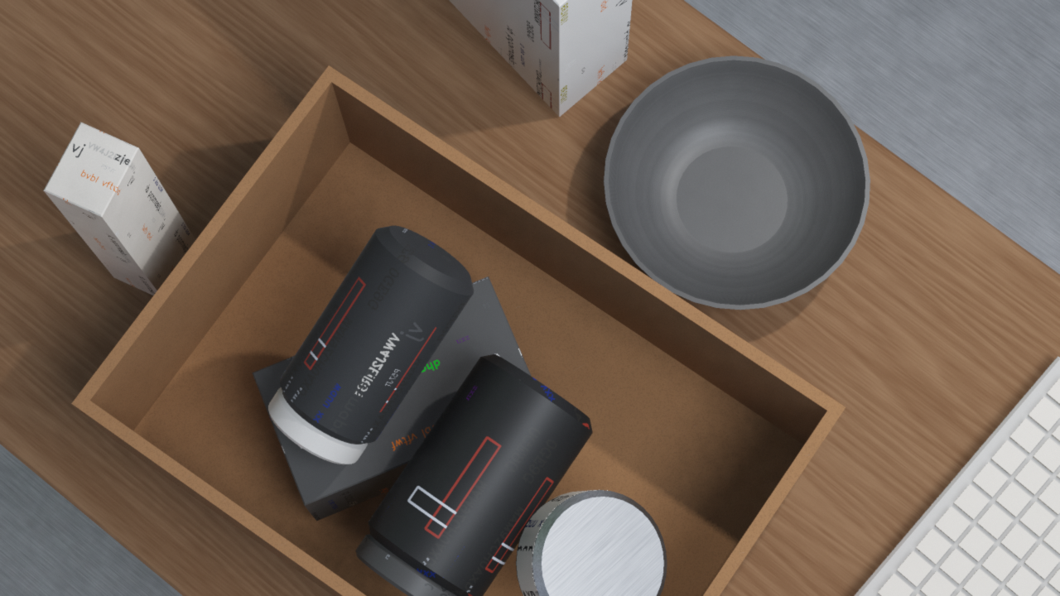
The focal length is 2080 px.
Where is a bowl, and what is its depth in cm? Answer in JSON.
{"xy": [737, 182], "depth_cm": 138.7}
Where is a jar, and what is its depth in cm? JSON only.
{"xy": [370, 344], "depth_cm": 120.2}
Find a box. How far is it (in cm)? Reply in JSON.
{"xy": [119, 209], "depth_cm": 121.0}
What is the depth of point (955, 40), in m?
2.329
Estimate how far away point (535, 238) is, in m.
1.310
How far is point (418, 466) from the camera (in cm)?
121.7
